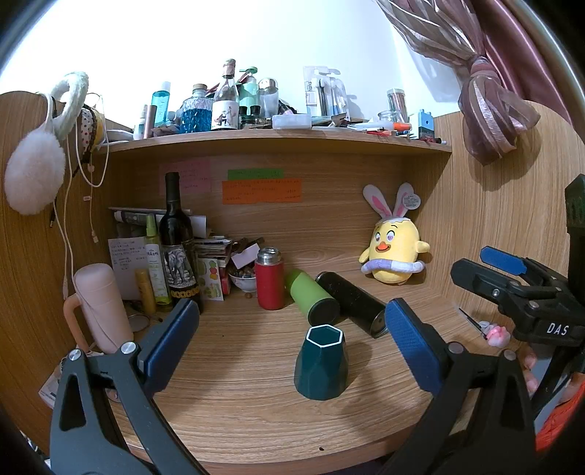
- the wine bottle at (177, 241) depth from viewpoint: 38 centimeters
- the yellow plush chick at (393, 252) distance from lens: 52 centimeters
- the dark teal faceted cup at (321, 363) depth estimate: 23 centimeters
- the wooden desk at (238, 402) z-depth: 23 centimeters
